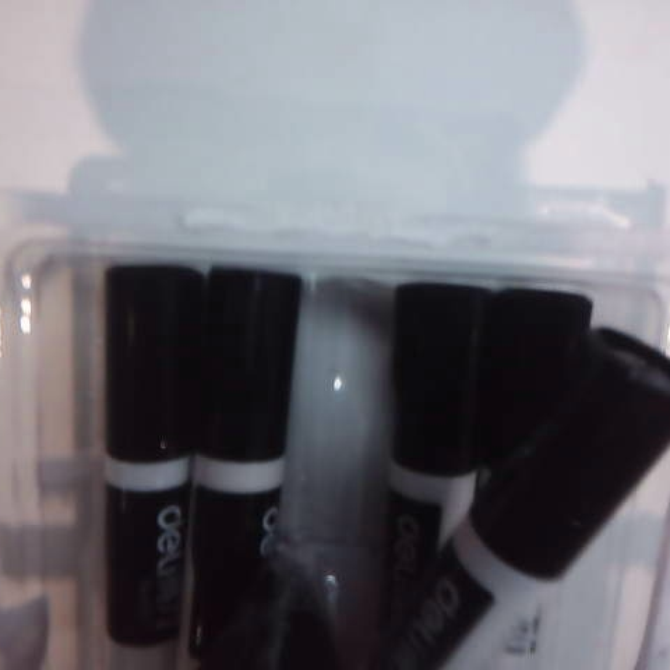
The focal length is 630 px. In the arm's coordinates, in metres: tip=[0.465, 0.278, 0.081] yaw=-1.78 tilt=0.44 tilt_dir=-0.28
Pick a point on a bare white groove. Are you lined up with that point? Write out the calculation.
Bare white groove: at (338, 405)
Going straight down, the gripper lands at: (294, 511)
Error right in the picture ≈ 0.008 m
Error up in the picture ≈ 0.021 m
Picture right, in the arm's axes = (cos(yaw), sin(yaw)) = (cos(-1.78), sin(-1.78)) = (-0.208, -0.978)
Picture up, in the arm's axes = (-sin(yaw), cos(yaw)) = (0.978, -0.208)
Move = error right * picture right + error up * picture up = 0.008 * (-0.208, -0.978) + 0.021 * (0.978, -0.208) = (0.019, -0.012) m
Target = tip + move = (0.465, 0.278) + (0.019, -0.012) = (0.484, 0.266) m
Distance to move = sqrt(0.019^2 + (-0.012)^2) = 0.022 m
Lined up (within 0.02 m)? 0.022 >= 0.02, so no
